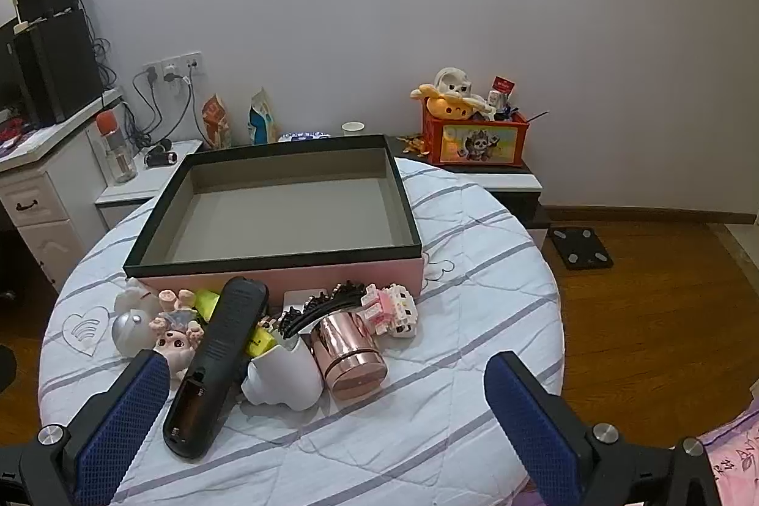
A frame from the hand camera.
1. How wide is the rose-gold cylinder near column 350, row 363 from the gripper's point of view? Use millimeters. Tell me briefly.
The width of the rose-gold cylinder near column 350, row 363 is 43 mm.
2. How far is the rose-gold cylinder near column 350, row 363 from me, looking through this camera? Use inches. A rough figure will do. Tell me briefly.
The distance between the lens and the rose-gold cylinder near column 350, row 363 is 10 in.
